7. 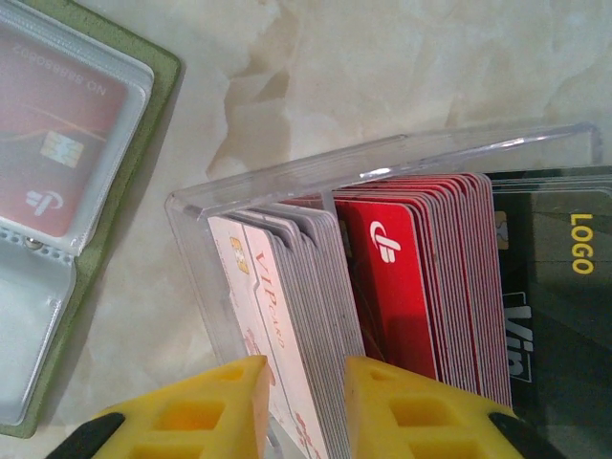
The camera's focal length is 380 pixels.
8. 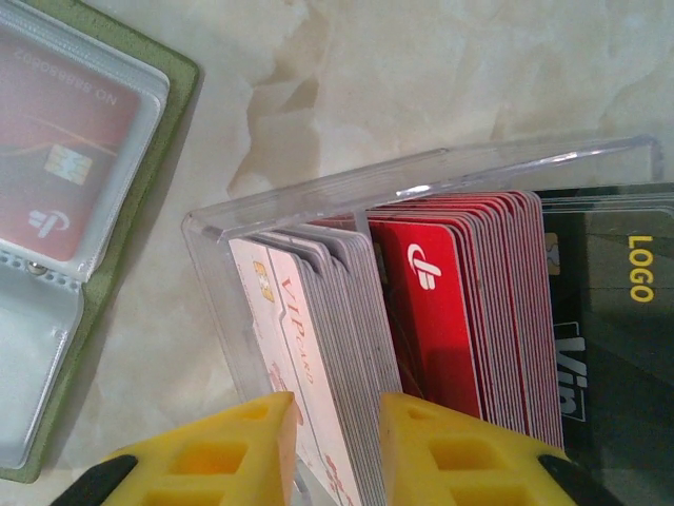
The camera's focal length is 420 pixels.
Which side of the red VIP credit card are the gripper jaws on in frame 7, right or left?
right
